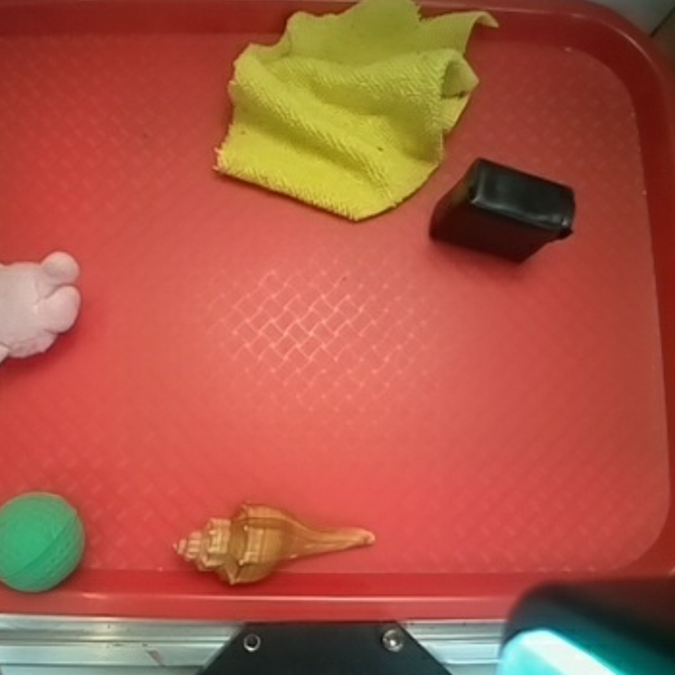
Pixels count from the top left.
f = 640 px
Would a line sliding down from the top of the photo reach the black block at (504, 212) before the brown shell at (262, 543)? -> Yes.
If a person described the green ball at (35, 537) as being to the left of the black block at (504, 212) here, did they get it right? -> Yes.
If objects in the photo were listed from top to bottom, which of the green ball at (35, 537) or the black block at (504, 212) would come earlier? -> The black block.
Tapping the black block at (504, 212) on its right side as the camera sees it: will that move the black block at (504, 212) away from the green ball at (35, 537)? -> No.
